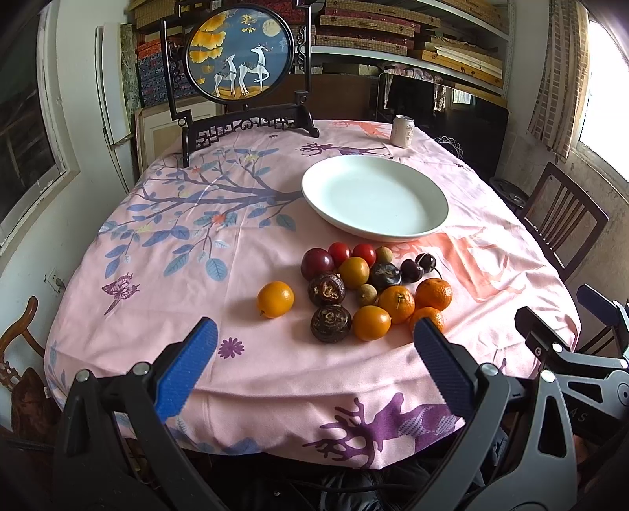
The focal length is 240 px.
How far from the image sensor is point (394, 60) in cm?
102.2

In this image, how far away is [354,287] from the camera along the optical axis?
270 millimetres

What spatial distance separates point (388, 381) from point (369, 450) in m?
0.067

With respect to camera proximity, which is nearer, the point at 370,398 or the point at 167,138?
the point at 370,398

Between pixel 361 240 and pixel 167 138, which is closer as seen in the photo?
pixel 361 240

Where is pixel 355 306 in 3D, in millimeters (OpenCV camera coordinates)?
(46, 64, 264)

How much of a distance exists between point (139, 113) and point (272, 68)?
116.9 centimetres

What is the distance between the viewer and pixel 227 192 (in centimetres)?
42.5

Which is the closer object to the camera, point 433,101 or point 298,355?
point 298,355

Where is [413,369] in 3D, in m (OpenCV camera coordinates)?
(0.090, 0.109, 0.187)

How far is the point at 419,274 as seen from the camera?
0.276 meters

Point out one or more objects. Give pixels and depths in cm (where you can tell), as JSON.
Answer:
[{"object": "white plate", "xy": [326, 197], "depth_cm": 40.4}, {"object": "framed round deer screen", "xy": [240, 55], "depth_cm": 45.4}, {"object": "plum", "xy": [317, 263], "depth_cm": 27.0}, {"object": "wooden chair", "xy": [562, 220]}, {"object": "drink can", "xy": [403, 131], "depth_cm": 59.4}]

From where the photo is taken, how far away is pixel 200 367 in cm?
8.7

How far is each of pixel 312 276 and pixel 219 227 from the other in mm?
175

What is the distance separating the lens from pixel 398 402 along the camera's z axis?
0.174 meters

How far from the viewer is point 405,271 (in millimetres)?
282

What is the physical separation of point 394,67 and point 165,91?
4.747ft

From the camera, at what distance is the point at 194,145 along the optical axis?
1.840ft
